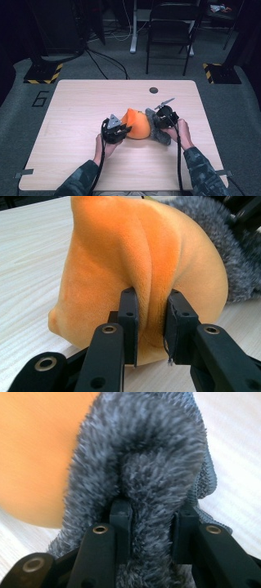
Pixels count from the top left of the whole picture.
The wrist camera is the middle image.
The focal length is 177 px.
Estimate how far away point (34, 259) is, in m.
0.244
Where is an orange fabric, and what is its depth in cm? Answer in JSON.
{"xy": [151, 297], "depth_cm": 9.7}
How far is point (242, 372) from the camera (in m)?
0.050
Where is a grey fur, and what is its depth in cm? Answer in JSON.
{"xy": [247, 257], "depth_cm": 16.9}
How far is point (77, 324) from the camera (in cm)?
11.3
